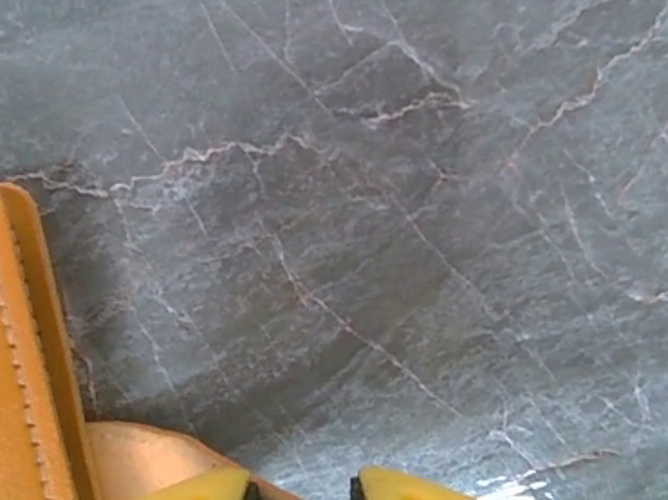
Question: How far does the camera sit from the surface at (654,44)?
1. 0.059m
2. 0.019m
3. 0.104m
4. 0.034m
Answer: 3

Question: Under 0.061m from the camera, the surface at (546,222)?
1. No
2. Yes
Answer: 1

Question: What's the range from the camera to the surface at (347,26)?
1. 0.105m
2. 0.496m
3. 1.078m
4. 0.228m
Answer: 1

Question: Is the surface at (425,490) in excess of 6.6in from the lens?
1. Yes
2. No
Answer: 2

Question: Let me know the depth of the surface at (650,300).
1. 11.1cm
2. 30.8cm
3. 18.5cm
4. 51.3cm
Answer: 1

